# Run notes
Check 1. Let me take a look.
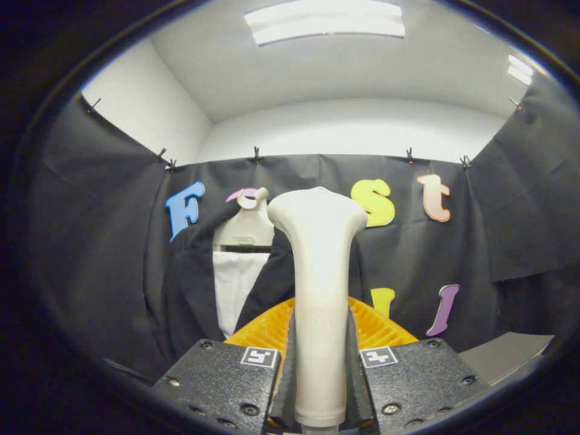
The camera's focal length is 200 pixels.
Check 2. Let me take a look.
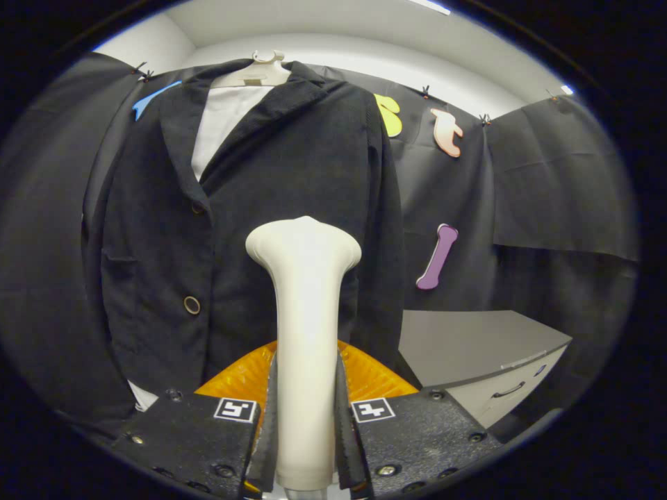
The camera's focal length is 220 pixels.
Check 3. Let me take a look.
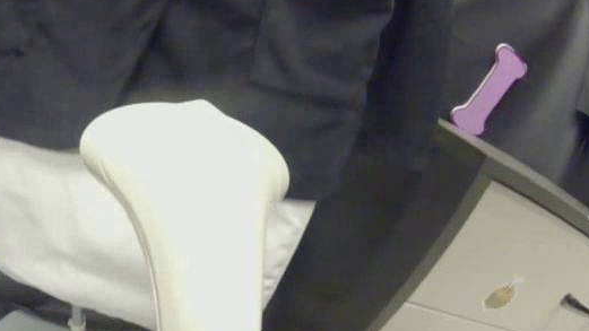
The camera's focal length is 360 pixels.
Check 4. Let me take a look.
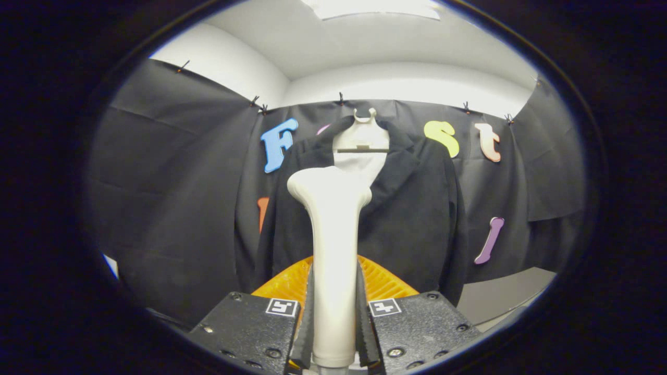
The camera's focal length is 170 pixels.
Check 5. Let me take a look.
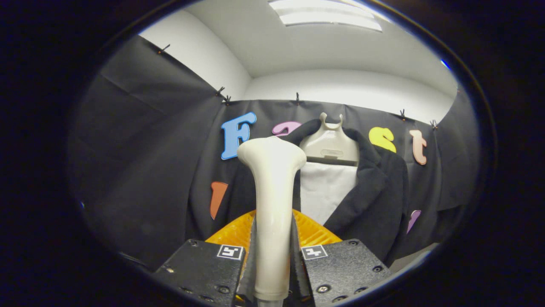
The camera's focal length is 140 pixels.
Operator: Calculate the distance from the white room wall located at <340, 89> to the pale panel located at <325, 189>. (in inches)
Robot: 51.5 inches
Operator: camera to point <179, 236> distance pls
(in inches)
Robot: 18.7 inches
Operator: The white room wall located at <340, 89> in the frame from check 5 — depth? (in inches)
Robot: 42.9 inches
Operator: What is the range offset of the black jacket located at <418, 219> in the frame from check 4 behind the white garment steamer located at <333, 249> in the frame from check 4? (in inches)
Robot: 6.0 inches
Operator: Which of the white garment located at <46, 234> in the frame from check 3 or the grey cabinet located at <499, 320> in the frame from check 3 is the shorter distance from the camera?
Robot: the white garment
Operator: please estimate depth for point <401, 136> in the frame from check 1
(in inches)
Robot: 40.3 inches
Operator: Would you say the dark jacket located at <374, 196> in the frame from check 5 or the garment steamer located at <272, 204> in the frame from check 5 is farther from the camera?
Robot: the dark jacket
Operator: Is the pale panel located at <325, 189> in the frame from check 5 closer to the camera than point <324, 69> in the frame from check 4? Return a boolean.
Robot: true
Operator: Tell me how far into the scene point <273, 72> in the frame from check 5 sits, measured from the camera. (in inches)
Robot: 63.6 inches
